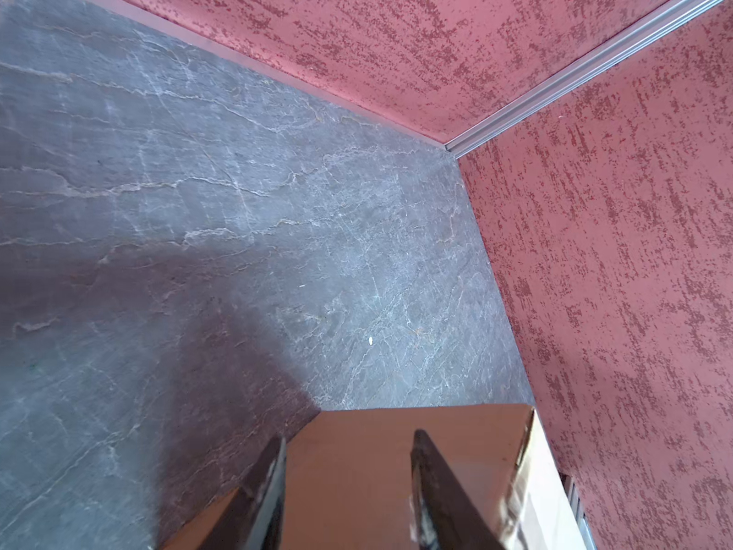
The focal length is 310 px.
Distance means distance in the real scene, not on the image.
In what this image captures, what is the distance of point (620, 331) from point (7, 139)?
32.79 inches

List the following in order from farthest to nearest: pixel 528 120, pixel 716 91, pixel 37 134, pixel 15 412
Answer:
1. pixel 528 120
2. pixel 716 91
3. pixel 37 134
4. pixel 15 412

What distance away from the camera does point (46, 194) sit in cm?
16.1

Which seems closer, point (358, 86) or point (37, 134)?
point (37, 134)

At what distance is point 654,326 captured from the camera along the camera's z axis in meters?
0.587

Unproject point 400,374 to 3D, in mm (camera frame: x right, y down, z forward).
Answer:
(37, 105, 353)

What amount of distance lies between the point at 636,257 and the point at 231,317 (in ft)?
2.285

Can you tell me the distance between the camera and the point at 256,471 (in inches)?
3.00

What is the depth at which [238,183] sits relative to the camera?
257 millimetres

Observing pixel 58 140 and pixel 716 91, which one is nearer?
pixel 58 140

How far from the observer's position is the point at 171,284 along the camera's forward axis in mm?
197

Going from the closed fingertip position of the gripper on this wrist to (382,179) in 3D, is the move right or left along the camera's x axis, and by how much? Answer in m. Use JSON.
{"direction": "right", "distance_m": 0.028}

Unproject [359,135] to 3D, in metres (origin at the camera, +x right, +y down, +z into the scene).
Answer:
(-0.011, -0.178, 0.422)

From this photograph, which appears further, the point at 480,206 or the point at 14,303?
the point at 480,206

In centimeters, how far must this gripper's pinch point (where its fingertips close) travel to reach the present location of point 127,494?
14.5

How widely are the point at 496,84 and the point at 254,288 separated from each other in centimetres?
55.5

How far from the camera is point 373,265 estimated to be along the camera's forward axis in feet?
1.212

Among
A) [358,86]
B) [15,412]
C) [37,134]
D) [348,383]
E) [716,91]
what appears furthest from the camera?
[716,91]

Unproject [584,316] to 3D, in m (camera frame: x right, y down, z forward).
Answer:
(0.435, 0.077, 0.648)

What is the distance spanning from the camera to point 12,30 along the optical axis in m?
0.167

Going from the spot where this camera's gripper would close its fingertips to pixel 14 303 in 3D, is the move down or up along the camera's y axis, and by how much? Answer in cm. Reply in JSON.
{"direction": "up", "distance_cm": 3.7}

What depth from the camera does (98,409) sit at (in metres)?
0.155

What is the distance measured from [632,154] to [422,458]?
71.7 cm

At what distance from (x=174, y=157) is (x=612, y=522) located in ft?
3.127

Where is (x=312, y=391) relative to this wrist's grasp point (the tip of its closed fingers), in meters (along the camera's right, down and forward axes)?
(-0.040, 0.041, 0.164)

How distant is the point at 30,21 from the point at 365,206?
0.301 metres

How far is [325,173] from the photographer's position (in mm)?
347
